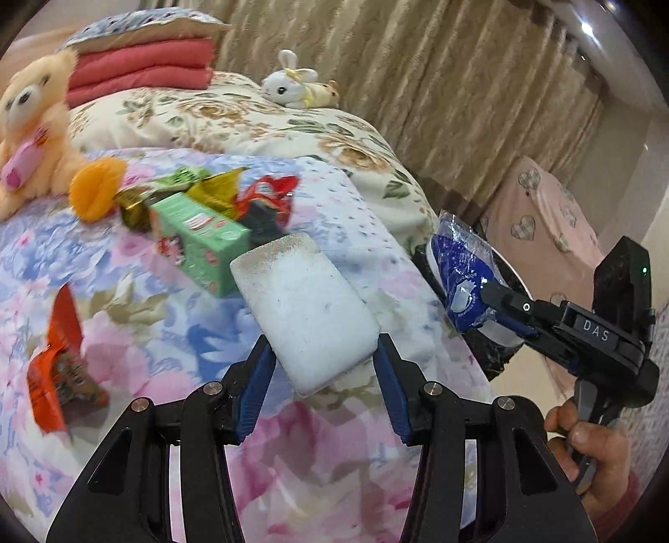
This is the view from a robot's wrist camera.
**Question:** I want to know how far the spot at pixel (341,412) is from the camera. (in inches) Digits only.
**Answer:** 5.9

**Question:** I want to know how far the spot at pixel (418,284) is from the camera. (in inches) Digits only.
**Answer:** 10.8

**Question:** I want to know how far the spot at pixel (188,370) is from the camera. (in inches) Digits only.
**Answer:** 5.4

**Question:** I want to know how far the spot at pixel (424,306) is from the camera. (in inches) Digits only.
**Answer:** 9.8

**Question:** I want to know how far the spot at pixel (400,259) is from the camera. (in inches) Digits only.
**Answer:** 11.4

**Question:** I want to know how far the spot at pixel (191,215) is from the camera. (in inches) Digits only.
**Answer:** 6.9

